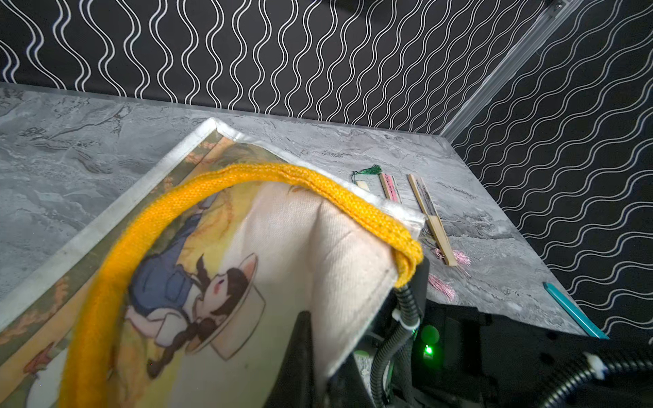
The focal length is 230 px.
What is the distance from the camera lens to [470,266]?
452 mm

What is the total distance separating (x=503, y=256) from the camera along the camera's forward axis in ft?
1.654

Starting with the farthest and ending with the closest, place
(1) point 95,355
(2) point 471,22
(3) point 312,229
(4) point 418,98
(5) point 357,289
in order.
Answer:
(4) point 418,98
(2) point 471,22
(1) point 95,355
(3) point 312,229
(5) point 357,289

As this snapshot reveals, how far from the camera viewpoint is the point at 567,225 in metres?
0.516

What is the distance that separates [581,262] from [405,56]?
57.8 centimetres

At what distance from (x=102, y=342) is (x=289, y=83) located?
1.559 ft

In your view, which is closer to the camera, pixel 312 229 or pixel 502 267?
pixel 312 229

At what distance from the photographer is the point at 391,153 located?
1.938 feet

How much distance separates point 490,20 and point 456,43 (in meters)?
0.081

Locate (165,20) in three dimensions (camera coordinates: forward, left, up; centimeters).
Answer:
(36.3, 25.0, 25.8)

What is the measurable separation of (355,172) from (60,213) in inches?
17.50

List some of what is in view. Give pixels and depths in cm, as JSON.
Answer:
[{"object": "tote bag", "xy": [335, 248], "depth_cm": 10.1}]

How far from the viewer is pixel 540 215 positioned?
22.11 inches

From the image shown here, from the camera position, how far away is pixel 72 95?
0.370 meters

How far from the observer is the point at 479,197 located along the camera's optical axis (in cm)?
61.8

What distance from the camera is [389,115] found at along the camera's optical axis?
650 mm

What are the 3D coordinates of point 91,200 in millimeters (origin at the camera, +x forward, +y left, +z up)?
(286, 289, -8)

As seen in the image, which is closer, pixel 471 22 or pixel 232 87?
pixel 232 87
